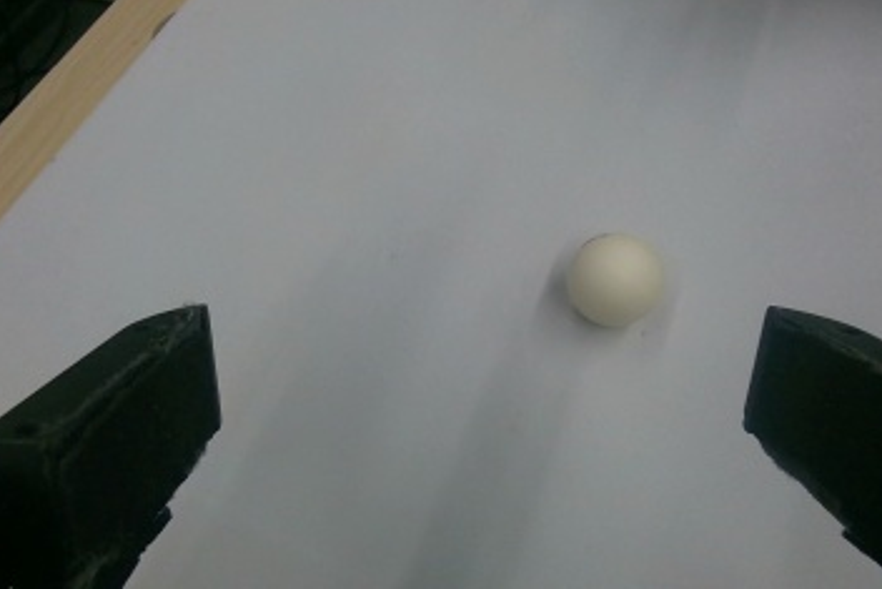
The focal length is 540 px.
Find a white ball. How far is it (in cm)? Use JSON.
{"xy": [615, 269], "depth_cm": 22.0}
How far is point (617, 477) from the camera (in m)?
0.22
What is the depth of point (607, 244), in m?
0.23
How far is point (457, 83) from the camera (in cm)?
32.9
